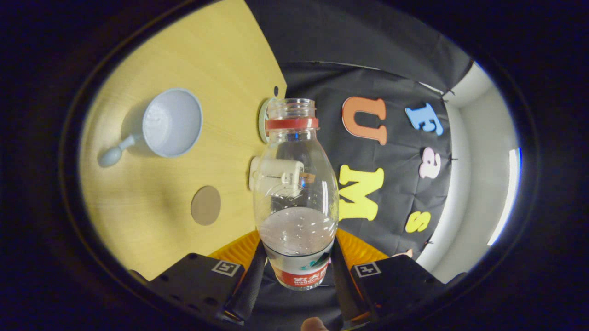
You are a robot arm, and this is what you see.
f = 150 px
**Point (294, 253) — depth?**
9.3 cm.

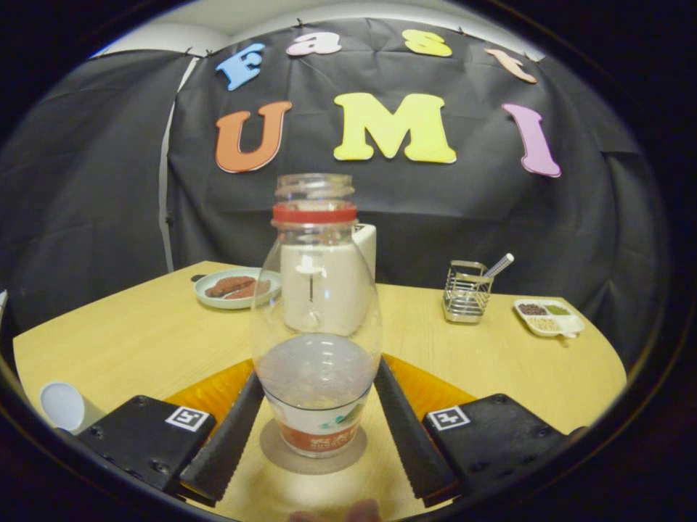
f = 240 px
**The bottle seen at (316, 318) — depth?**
9.1 cm.

